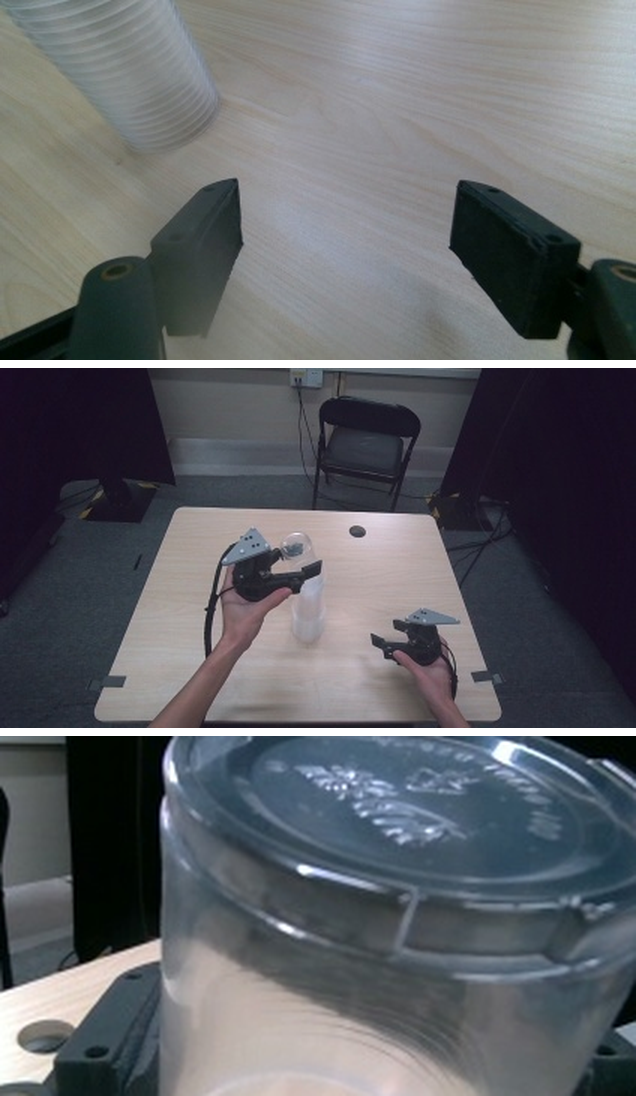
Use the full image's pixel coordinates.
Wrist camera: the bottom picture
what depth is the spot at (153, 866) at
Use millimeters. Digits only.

1515

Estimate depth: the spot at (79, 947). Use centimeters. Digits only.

158.5

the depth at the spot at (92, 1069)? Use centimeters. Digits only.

6.7

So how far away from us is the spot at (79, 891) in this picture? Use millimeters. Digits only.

1517

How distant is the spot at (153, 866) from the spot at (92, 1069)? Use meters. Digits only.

1.519

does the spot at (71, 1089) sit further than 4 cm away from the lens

yes

